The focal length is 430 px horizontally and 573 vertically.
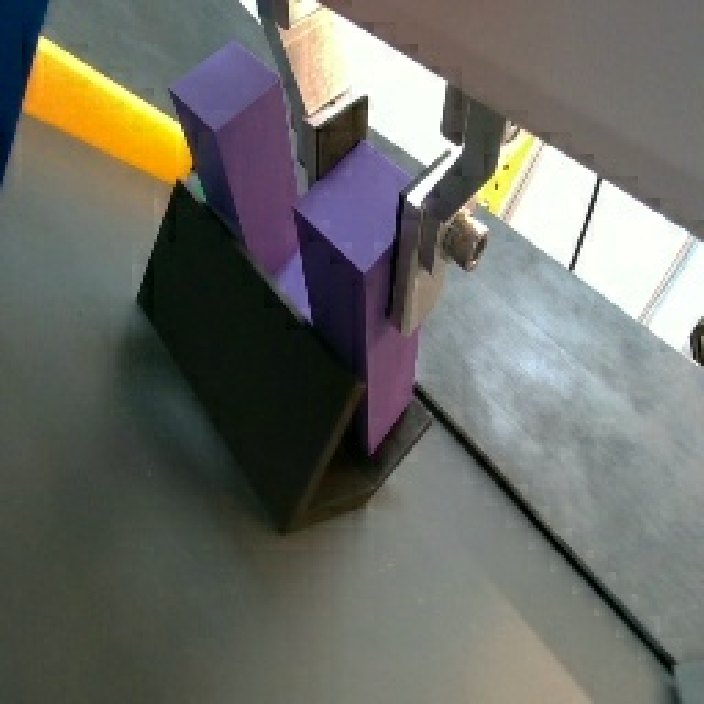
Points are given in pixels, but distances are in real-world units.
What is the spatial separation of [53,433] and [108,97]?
287 millimetres

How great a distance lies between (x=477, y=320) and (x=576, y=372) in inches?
3.58

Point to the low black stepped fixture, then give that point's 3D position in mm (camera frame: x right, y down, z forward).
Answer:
(246, 358), at (-37, 1, 163)

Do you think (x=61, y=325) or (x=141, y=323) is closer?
(x=61, y=325)

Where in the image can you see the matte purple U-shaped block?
(345,262)

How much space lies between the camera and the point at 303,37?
11.6 cm

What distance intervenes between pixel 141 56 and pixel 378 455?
42.9 centimetres

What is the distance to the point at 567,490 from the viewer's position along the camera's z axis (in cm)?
32.4

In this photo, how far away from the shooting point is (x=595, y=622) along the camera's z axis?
0.26m

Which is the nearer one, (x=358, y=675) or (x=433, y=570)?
(x=358, y=675)

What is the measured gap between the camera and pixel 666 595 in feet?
0.94

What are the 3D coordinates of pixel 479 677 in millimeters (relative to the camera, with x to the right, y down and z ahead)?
(50, 88, 156)

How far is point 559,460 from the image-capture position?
1.101ft

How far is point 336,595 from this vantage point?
0.469 feet

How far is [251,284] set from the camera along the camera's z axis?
0.16 m

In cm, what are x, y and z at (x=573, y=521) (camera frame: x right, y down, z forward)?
(16.8, 9.1, 31.3)

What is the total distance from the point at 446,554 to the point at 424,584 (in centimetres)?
3.4

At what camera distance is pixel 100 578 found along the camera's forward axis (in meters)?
0.10

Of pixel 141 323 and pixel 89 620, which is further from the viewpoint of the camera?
pixel 141 323
